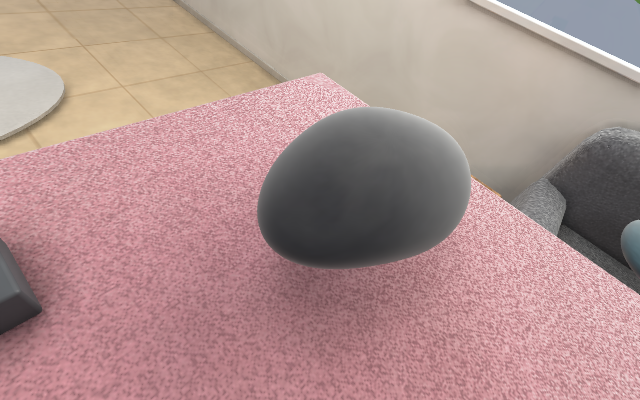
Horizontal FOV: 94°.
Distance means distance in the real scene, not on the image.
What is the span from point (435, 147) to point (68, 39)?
2502mm

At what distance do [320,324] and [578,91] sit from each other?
139.0cm

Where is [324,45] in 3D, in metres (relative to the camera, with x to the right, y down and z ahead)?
(0.027, -0.941, 1.811)

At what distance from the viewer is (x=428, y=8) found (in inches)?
53.37

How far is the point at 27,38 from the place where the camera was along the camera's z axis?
178.8 centimetres

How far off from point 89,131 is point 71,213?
4.585ft

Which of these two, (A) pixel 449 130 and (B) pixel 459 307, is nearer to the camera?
(B) pixel 459 307

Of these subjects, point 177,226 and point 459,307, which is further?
point 459,307

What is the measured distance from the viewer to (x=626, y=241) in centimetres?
76.9

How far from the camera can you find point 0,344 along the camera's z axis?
10.61 inches

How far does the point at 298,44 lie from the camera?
194.0 cm

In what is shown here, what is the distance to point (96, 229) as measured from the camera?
1.180 feet

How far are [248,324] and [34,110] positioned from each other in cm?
174.1

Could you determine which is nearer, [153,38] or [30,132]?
[30,132]

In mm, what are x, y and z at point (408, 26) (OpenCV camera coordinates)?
(430, -844, 1446)

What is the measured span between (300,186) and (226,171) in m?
0.233

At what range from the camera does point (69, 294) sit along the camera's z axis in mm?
309

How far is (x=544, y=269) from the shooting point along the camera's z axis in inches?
20.05

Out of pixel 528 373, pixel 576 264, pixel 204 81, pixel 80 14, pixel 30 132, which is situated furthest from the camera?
pixel 80 14

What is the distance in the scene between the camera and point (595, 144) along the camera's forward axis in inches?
40.00

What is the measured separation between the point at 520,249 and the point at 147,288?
22.89 inches

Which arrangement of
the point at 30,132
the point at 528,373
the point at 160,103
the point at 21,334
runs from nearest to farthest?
the point at 21,334, the point at 528,373, the point at 30,132, the point at 160,103

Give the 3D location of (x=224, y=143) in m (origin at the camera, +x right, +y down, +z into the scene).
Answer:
(-0.165, -0.097, 0.512)
